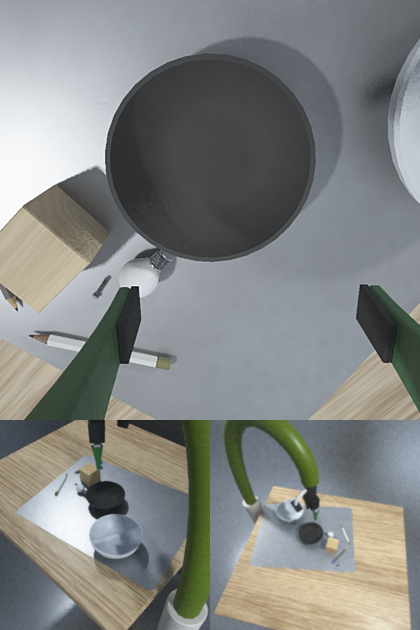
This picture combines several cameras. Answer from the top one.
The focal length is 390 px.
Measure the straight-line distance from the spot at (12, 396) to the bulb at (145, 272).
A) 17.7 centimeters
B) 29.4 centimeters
A
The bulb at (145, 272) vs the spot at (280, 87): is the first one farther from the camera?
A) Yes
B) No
A
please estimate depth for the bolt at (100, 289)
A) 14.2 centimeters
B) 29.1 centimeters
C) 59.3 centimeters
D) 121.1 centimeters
B
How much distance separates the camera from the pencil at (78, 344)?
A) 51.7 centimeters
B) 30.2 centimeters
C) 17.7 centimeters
B
